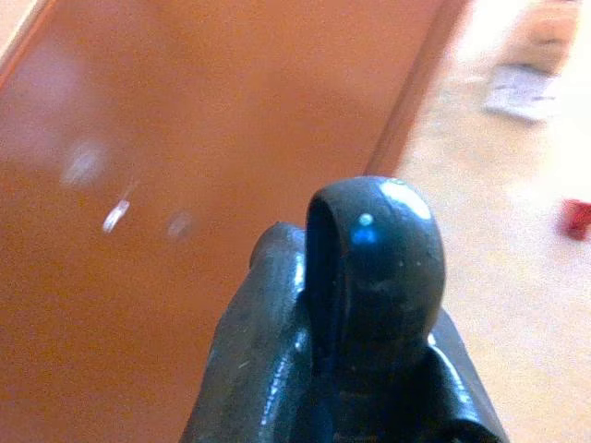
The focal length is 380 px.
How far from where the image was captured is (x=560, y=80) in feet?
2.024

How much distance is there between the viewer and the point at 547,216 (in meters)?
0.558

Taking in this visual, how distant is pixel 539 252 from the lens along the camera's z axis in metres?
0.544

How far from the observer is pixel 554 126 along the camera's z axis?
1.957ft

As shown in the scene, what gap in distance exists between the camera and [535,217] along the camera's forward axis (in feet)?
1.838

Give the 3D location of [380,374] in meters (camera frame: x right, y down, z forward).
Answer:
(0.013, 0.025, 0.058)

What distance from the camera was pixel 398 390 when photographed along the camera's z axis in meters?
0.060

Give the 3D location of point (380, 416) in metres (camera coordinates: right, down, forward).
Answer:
(0.013, 0.032, 0.059)

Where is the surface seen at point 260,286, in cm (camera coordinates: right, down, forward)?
(-0.6, 1.3, 6.6)

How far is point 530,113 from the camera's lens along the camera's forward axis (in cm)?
61.2

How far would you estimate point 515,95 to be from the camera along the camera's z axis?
62.7cm

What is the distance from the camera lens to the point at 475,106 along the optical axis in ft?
2.096

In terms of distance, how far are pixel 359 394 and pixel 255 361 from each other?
0.017 m
